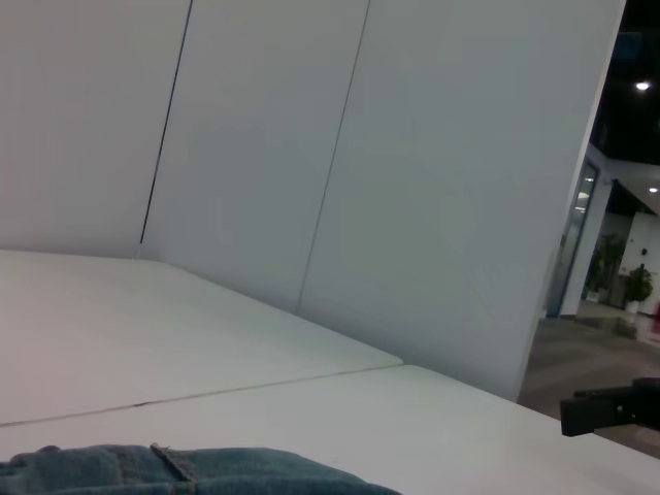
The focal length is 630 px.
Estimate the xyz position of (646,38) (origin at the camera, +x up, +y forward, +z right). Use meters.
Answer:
(1.522, 4.533, 2.307)

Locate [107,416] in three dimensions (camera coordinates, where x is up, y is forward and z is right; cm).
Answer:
(-12.5, 47.9, -16.3)

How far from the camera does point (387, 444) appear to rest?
55.0cm

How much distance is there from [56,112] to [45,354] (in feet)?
1.95

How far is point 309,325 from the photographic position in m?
0.99

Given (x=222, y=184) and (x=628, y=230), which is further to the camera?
(x=628, y=230)

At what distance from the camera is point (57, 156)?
3.498 ft

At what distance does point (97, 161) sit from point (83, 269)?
218mm

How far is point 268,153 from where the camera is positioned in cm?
114.3

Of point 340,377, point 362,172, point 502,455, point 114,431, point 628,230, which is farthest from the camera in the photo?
point 628,230

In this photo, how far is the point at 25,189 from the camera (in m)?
1.03

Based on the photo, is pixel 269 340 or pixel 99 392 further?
pixel 269 340

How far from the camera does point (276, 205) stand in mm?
1123

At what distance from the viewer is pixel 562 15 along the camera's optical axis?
0.87m

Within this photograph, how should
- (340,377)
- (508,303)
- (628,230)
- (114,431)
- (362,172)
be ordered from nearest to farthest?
(114,431)
(340,377)
(508,303)
(362,172)
(628,230)

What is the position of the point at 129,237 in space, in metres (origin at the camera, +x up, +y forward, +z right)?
(0.026, 1.226, -0.377)

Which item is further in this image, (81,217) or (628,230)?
(628,230)

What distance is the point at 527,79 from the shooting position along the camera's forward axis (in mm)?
891

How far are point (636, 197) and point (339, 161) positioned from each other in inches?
174.19

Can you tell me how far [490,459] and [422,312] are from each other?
38.4 cm

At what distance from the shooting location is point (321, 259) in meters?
1.06

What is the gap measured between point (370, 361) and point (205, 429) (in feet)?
1.23

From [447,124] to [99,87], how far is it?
1.967ft
